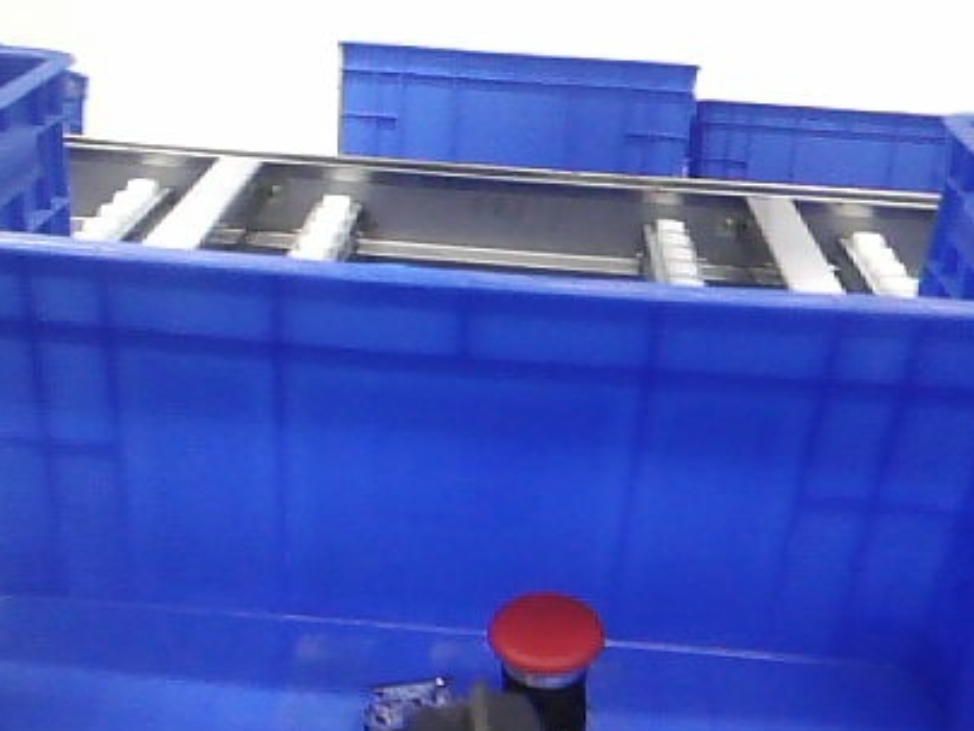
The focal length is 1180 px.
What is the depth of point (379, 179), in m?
1.095
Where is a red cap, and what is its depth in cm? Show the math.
Position in the image: (543, 633)
Opposite edges: (488, 634), (603, 634)
Span in the image = 603 - 488 = 115 px
Actual span ≈ 3.9 cm
Distance = focal length × actual span / span in the image = 1180 × 3.9 / 115 = 40.0 cm
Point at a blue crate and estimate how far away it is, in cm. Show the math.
Position in the image: (415, 102)
Opposite edges: (342, 98), (688, 121)
Span in the image = √((688 - 342)² + (121 - 98)²) = 347 px
Actual span ≈ 42.7 cm
Distance = focal length × actual span / span in the image = 1180 × 42.7 / 347 = 145.2 cm
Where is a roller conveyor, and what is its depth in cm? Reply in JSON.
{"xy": [666, 230], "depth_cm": 108.6}
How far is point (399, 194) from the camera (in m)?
1.100
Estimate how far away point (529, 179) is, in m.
1.104
